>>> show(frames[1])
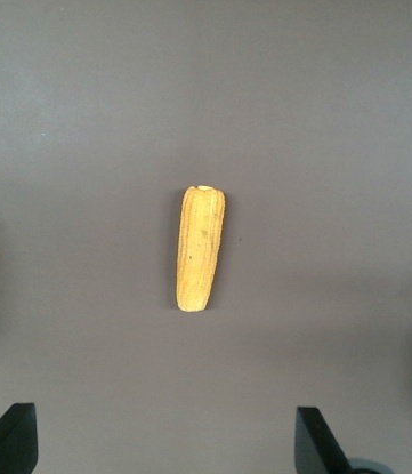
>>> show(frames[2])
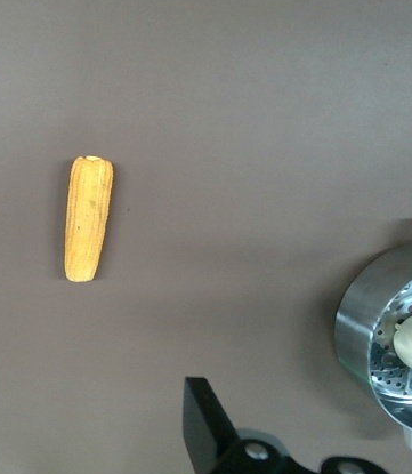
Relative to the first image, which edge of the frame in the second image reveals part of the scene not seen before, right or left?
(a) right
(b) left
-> a
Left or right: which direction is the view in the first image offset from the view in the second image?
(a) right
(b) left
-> b
